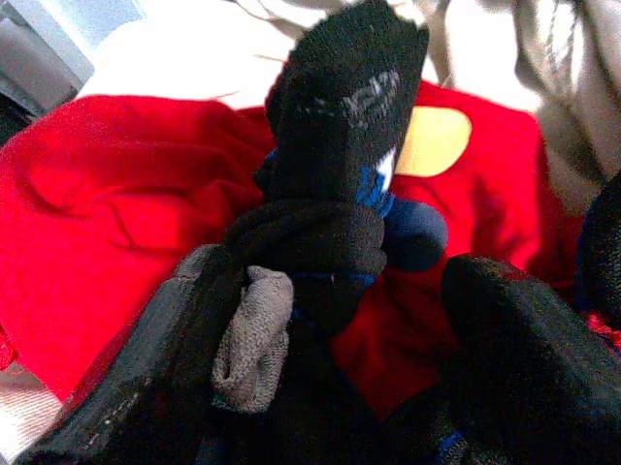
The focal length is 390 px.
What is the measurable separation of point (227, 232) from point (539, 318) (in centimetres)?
8.0

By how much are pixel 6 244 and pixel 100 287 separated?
26mm

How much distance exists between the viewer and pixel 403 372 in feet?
0.336

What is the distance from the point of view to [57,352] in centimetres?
9.5

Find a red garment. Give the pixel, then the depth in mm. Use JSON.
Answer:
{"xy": [108, 203], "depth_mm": 117}

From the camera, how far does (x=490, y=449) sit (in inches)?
2.94

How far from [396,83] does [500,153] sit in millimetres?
45

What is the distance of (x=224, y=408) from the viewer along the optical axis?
0.082 meters

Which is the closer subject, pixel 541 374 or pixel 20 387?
pixel 541 374

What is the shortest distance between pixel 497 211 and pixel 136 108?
0.461ft

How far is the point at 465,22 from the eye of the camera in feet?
0.499

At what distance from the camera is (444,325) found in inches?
4.14

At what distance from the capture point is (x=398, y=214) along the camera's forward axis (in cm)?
11.8

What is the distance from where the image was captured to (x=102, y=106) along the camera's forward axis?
154mm

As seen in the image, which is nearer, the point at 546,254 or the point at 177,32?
the point at 546,254

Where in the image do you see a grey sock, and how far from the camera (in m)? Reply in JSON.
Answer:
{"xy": [254, 334], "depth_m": 0.084}

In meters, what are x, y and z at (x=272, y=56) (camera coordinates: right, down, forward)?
(-0.018, -0.084, 0.190)

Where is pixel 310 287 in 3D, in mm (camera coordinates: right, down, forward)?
(0, 16, 105)

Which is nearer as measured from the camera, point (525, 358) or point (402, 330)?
point (525, 358)
